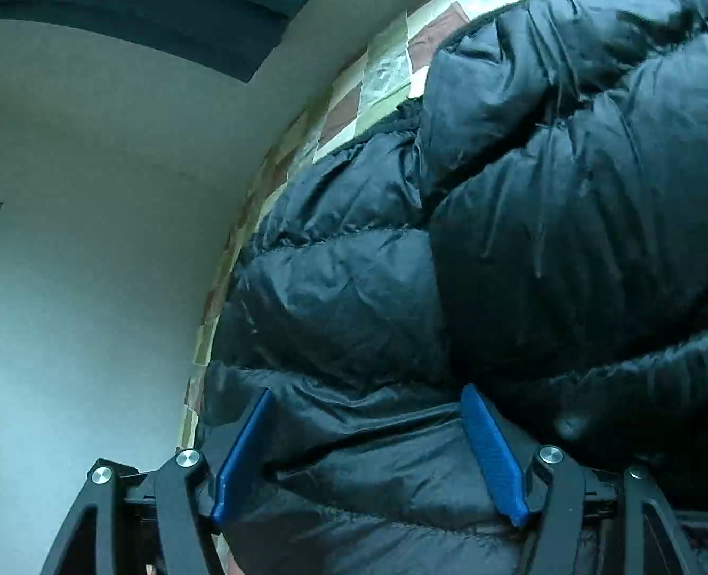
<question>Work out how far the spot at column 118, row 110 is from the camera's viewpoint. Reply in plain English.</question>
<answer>701 mm or so.</answer>
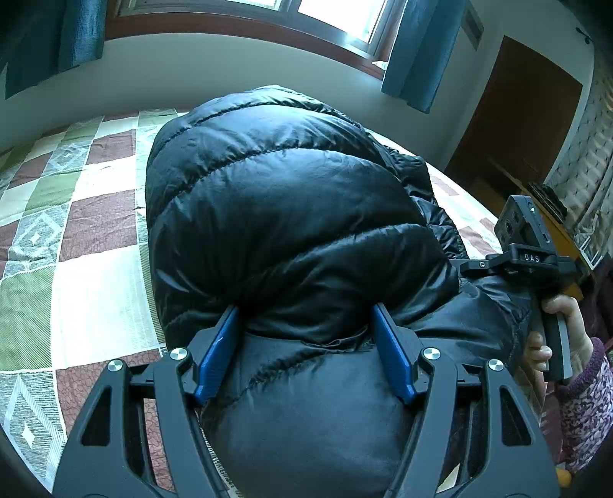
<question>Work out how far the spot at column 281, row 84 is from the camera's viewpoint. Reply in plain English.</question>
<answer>636 mm or so.</answer>
